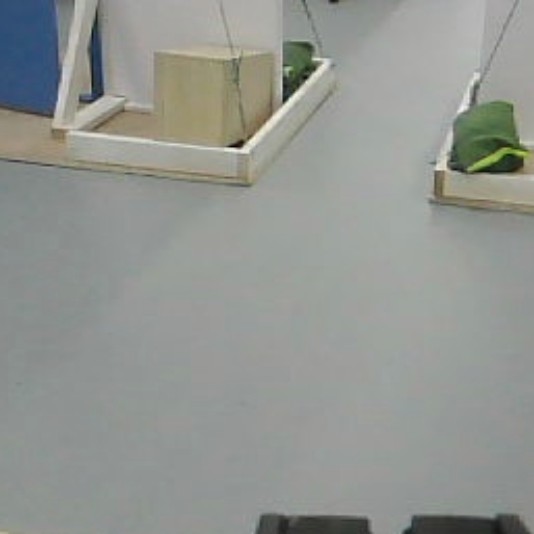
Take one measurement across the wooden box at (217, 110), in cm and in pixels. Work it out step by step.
True size ≈ 27.3 cm
Edges: (217, 48), (217, 146)
Size in the image = 146 − 48 = 98 px
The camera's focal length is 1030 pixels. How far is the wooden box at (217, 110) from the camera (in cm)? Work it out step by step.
Distance = focal length × true size ÷ size in the image = 1030 × 27.3 ÷ 98 = 286.9 cm
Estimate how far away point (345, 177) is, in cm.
295.9
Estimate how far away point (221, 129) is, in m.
2.922
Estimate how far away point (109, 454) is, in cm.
167.2
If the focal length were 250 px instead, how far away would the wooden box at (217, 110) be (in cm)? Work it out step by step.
Distance = focal length × true size ÷ size in the image = 250 × 27.3 ÷ 98 = 69.6 cm
